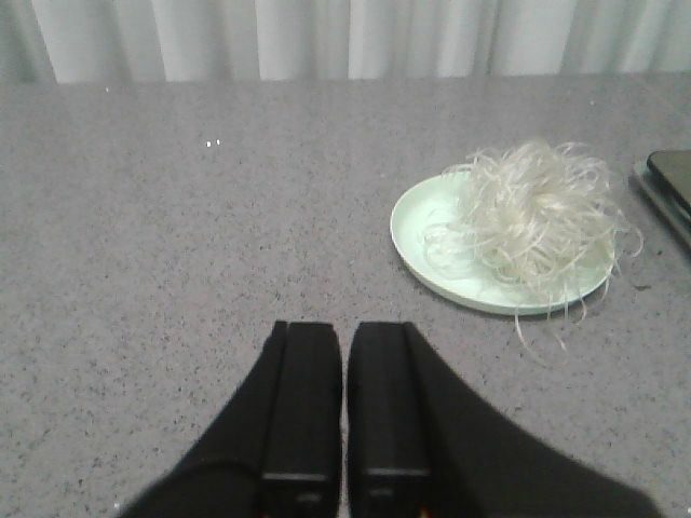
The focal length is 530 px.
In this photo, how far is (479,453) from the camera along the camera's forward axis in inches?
2.75

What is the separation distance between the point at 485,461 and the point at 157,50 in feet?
2.548

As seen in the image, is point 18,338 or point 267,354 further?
point 18,338

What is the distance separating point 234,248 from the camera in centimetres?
46.7

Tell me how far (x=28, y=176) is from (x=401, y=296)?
0.420m

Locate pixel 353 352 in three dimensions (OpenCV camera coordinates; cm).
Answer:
(0.1, 2.4, 10.6)

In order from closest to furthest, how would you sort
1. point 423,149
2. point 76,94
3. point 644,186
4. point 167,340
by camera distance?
point 167,340, point 644,186, point 423,149, point 76,94

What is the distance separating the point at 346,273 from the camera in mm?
440

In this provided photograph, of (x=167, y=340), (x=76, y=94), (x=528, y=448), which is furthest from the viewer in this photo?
(x=76, y=94)

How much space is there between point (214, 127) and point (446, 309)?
385mm

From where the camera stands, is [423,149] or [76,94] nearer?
[423,149]

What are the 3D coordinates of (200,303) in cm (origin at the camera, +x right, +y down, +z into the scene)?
(-11.5, 5.4, 41.8)

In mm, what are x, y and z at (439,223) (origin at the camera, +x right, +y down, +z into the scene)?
(86, -10, 484)

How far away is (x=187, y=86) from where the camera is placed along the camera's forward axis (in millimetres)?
741

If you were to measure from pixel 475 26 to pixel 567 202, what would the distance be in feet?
1.394

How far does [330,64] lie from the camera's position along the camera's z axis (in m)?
0.762

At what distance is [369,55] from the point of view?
745 millimetres

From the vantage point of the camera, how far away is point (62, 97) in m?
0.718

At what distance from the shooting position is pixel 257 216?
0.504m

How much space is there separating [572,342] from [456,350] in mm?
85

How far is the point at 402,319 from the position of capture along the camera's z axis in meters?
0.399

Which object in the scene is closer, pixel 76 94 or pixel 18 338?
pixel 18 338

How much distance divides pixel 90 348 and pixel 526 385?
0.307m
